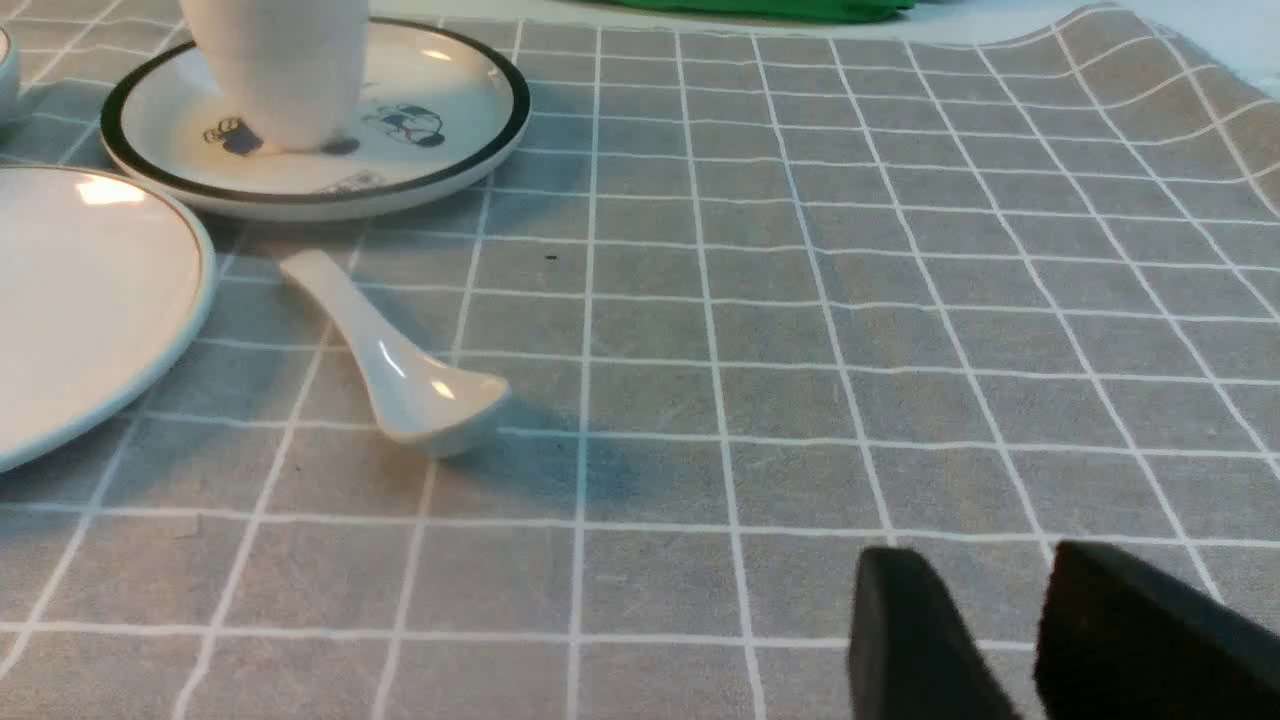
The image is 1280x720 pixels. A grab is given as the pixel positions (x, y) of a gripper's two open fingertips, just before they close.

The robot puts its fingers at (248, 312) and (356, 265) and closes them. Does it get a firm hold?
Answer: No

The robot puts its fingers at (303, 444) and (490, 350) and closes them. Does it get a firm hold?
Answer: Yes

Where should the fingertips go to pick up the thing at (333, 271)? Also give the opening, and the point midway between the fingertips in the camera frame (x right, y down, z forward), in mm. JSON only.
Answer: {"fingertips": [[321, 389], [435, 335]], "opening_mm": 46, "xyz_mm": [-99, -5, 325]}

